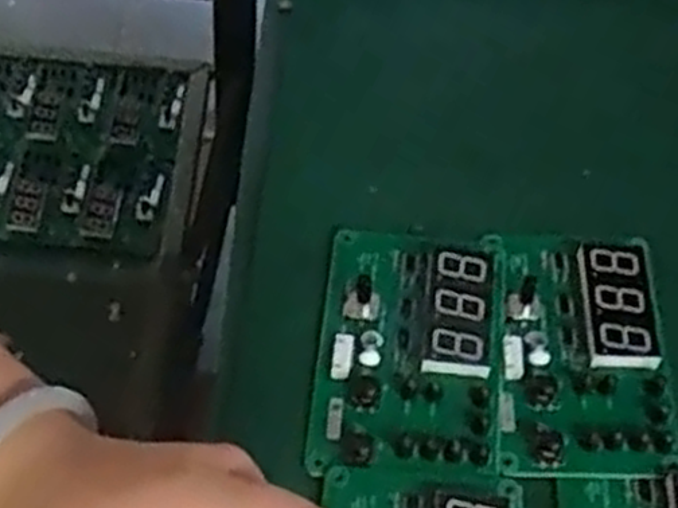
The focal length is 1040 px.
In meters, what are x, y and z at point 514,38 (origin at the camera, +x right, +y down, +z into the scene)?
(0.101, -0.123, 0.610)

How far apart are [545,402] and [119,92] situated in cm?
83.4

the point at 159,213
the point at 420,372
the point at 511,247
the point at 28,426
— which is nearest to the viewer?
the point at 28,426

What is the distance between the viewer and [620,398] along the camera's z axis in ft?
1.380

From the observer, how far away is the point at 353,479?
1.296 ft

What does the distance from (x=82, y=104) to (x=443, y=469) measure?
845 mm

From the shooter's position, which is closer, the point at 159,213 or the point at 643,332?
the point at 643,332

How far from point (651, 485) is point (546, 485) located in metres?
0.041

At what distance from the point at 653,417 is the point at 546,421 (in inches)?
1.70

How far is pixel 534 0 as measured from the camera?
0.590 m

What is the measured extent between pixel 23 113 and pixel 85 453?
843mm

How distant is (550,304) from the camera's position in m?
0.457

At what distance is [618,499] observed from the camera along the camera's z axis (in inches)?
15.68

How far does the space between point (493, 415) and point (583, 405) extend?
0.125 ft

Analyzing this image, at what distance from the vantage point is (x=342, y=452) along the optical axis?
40.3 cm

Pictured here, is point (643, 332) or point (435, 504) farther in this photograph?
point (643, 332)

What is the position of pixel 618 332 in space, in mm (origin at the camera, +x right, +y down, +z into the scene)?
(118, 33, 433)

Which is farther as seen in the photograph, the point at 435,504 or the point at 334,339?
the point at 334,339

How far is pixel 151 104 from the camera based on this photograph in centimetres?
114.9

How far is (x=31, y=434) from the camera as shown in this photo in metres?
0.365

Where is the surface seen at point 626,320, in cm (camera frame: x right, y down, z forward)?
(12.2, 2.8, 43.5)

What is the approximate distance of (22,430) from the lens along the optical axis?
36.5 centimetres

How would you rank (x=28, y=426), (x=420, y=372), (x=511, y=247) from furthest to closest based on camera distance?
(x=511, y=247) → (x=420, y=372) → (x=28, y=426)
